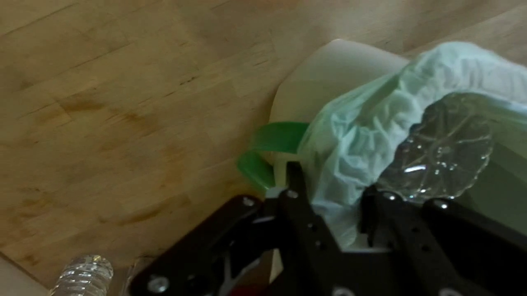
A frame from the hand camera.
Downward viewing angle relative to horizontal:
58°
